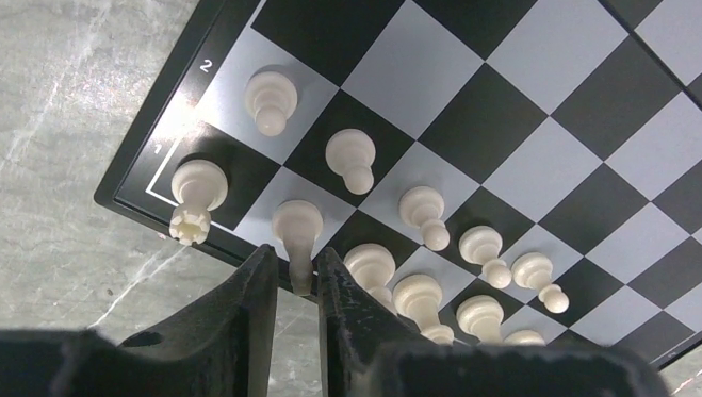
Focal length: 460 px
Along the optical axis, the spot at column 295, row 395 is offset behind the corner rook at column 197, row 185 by 108 millimeters.
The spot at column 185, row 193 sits 134 millimeters from the camera.
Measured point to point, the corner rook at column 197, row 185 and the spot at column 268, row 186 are 25 millimeters apart.
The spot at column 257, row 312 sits 99 millimeters from the camera.
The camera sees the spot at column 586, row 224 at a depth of 184 millimeters.
